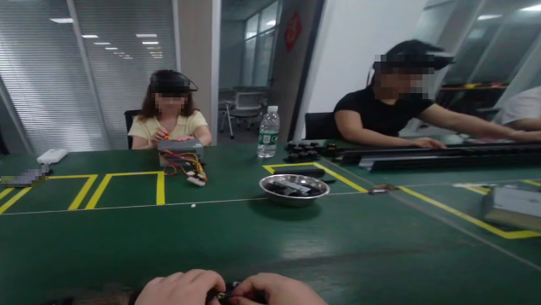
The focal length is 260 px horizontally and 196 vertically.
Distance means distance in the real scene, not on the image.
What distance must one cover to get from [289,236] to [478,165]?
2.574 ft

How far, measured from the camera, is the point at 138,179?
2.406 feet

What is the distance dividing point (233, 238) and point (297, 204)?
0.761ft

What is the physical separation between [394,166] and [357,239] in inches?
20.10

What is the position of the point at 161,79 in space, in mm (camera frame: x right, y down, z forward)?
(-481, -425, 1201)

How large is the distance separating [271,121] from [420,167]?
0.498 metres

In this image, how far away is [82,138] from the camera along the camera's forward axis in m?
2.694

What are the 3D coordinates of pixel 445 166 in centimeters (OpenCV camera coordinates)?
(51.7, 7.9, 100.8)

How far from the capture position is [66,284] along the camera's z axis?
28.6 cm

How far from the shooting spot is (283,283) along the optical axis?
0.292 metres

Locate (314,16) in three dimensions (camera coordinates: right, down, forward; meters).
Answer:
(0.297, -1.470, 2.843)

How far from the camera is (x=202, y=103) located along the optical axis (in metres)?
2.631

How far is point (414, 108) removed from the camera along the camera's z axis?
5.163 ft

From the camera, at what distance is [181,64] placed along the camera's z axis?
256.2cm

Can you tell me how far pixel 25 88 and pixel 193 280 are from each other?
334.3 centimetres

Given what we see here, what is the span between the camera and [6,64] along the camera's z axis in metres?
2.198

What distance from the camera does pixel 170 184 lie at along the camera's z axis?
27.77 inches

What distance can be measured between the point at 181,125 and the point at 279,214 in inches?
37.01
